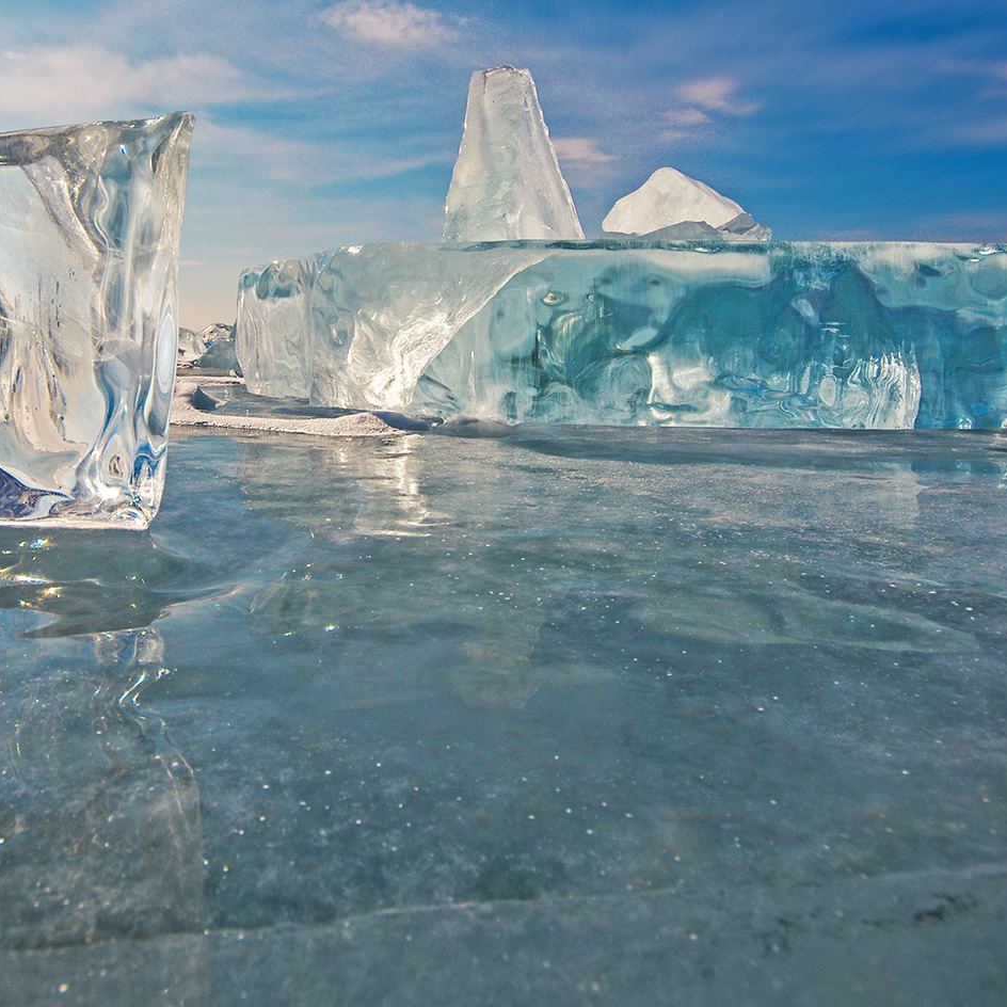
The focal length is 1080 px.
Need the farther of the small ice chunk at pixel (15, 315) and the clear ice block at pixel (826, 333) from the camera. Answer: the clear ice block
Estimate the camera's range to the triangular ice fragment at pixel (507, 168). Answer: approximately 2.27 metres
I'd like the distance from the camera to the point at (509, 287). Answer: approximately 1.83 metres
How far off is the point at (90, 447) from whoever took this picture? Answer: approximately 0.94 metres
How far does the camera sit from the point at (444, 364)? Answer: approximately 1.89 metres
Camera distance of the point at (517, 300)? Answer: approximately 1.82 metres
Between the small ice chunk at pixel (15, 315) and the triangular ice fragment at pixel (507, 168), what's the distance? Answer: approximately 1.48 metres
